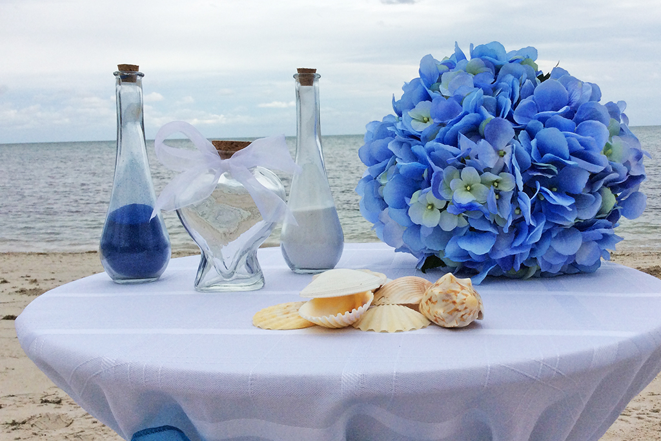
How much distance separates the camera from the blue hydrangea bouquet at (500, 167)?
I'd estimate 72.5 cm.
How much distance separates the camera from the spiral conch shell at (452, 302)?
I'd estimate 59.2 cm.
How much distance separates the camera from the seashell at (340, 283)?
I'd estimate 60.9 cm.
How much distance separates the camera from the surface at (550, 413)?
I'd estimate 57.2 cm.
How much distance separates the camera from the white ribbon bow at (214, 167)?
I'd estimate 69.7 cm.
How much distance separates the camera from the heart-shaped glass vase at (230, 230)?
I'd estimate 71.6 cm.
